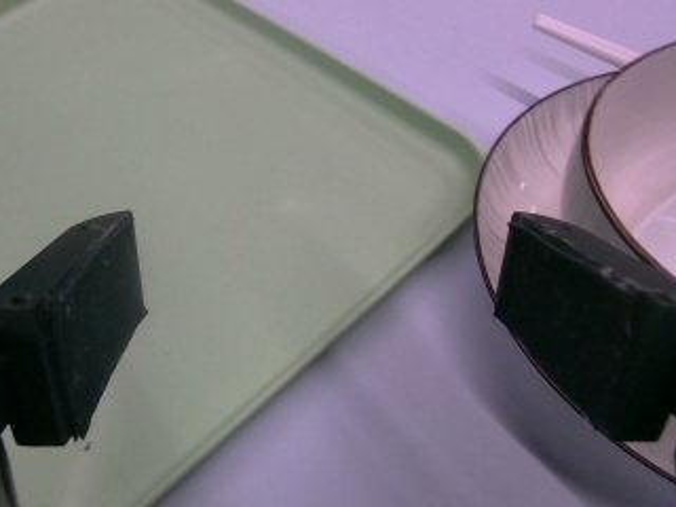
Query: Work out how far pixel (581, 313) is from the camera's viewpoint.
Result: 8.2 centimeters.
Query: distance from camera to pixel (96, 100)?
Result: 27.2 centimeters.
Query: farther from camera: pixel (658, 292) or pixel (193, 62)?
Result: Pixel (193, 62).
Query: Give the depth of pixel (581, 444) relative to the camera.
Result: 16.3 centimeters.
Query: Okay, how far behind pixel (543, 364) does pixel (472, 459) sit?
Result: 7.1 centimeters.
